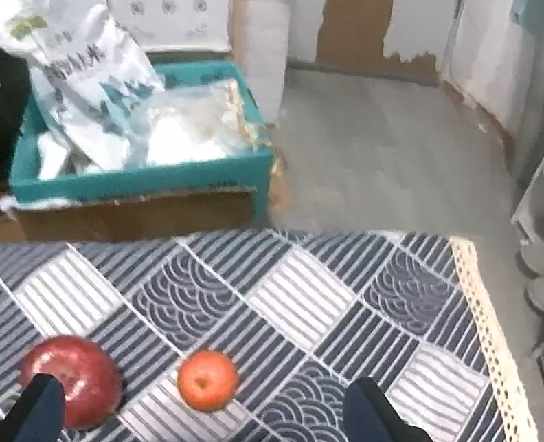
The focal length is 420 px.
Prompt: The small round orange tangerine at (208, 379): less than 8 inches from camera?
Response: no

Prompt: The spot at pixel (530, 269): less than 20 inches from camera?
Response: no

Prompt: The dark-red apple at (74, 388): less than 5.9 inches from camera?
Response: no

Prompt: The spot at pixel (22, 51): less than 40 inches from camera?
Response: yes

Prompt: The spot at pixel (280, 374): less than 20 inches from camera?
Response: yes

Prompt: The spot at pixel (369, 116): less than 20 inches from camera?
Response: no

